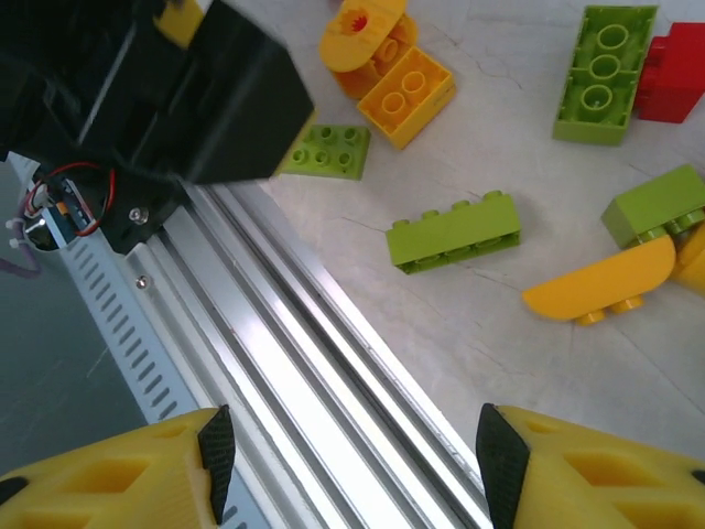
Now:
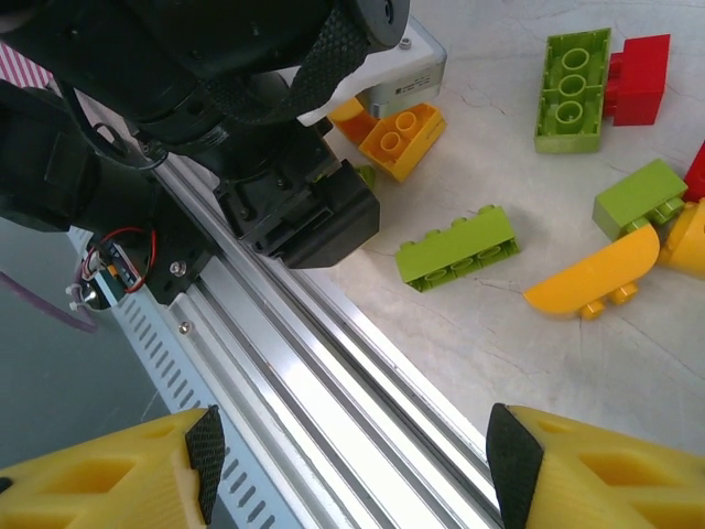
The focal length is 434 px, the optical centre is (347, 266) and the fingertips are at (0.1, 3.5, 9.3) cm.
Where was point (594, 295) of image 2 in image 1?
[598, 305]
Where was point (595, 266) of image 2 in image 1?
[603, 273]
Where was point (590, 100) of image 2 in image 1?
[621, 87]
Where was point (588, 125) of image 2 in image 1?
[615, 115]
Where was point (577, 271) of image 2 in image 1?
[583, 276]
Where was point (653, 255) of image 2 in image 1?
[667, 270]
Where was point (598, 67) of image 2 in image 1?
[636, 50]
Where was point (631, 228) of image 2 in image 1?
[647, 237]
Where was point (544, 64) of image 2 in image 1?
[577, 38]
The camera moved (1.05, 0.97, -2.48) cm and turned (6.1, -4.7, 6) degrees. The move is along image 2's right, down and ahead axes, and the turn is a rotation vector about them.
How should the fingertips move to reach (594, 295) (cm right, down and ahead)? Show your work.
In image 1: (598, 305)
Lens distortion: small
Corrected for the turn = (598, 305) rotated by (-6.1, 4.7, -6) degrees = (657, 325)
Shift in x = 657 - 594 = 63 px
Pixels from centre = 657 - 347 = 310 px
Depth = (focal length * move right - pixels from centre * move ahead) / shift = (434 * 1.05 - 310 * (-2.48)) / 63 = (455.7 - (-768.8)) / 63 = 1224.5 / 63 = 19.4 cm
Right of the camera ≈ 11.2 cm
Down from the camera ≈ 1.3 cm
From the fingertips = (right, down, depth) - fingertips = (11.2, 1.3, 19.4) - (0.1, 3.5, 9.3) = (11.1, -2.2, 10.1) cm
Would the fingertips close on that exact spot? no
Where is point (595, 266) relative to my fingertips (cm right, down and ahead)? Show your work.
In image 1: (603, 273)
Lens distortion: small
Corrected for the turn = (603, 273) rotated by (-6.1, 4.7, -6) degrees = (657, 291)
Shift in x = 657 - 595 = 62 px
Pixels from centre = 657 - 347 = 310 px
Depth = (focal length * move right - pixels from centre * move ahead) / shift = (434 * 1.05 - 310 * (-2.48)) / 62 = (455.7 - (-768.8)) / 62 = 1224.5 / 62 = 19.8 cm
Right of the camera = (x - centre x) * depth / focal length = (595 - 347) * 19.8 / 434 = 11.3 cm
Down from the camera = (y - centre y) * depth / focal length = (266 - 266) * 19.8 / 434 = 0.0 cm
From the fingertips = (right, down, depth) - fingertips = (11.3, 0.0, 19.8) - (0.1, 3.5, 9.3) = (11.2, -3.5, 10.5) cm
Would the fingertips close on that exact spot? no
